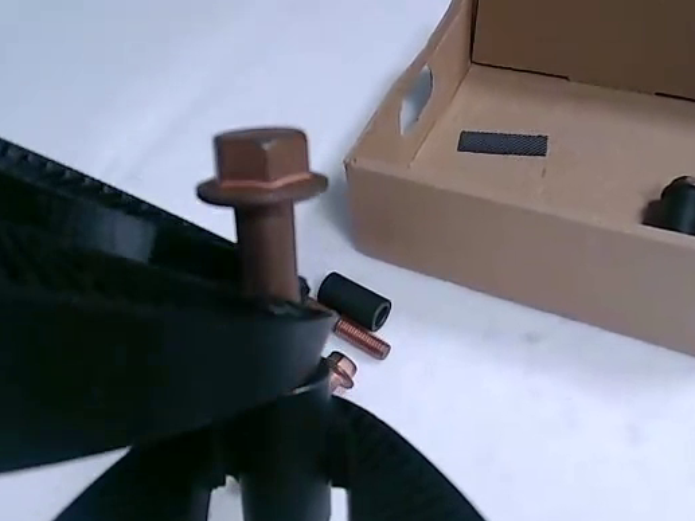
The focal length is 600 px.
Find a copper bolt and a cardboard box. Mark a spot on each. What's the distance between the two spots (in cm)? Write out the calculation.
Copper bolt: pixel (264, 167), depth ≈ 9.6 cm
Cardboard box: pixel (545, 234), depth ≈ 25.8 cm
Difference across the image ≈ 10.7 cm
Depth difference = 25.8 - 9.6 = 16.2 cm
Distance = √(difference across the image² + depth difference²) = √(10.7² + 16.2²) = 19.4 cm
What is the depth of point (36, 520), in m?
0.28
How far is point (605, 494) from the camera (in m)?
0.25
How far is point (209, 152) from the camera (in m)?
0.41
